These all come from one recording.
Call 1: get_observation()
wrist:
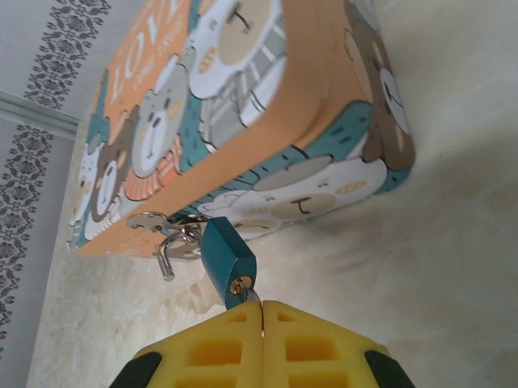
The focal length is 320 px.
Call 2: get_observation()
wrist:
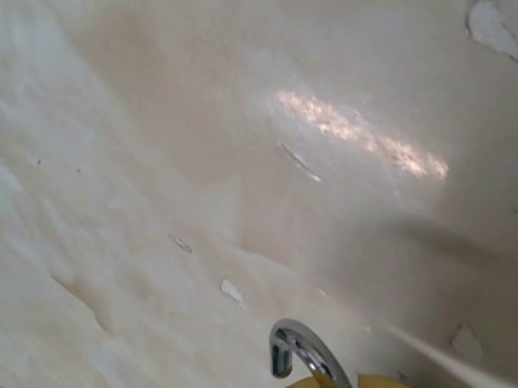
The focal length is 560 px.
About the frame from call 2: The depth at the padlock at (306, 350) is 4 in.
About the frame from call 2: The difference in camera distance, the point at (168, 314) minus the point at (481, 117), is 3 in.
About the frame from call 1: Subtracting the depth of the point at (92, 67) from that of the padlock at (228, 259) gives -20 in.
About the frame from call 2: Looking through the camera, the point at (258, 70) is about 4 in away.
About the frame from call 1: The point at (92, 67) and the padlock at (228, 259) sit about 26 in from each other.
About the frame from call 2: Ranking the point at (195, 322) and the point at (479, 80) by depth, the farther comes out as the point at (195, 322).
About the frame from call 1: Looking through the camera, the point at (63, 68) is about 24 in away.
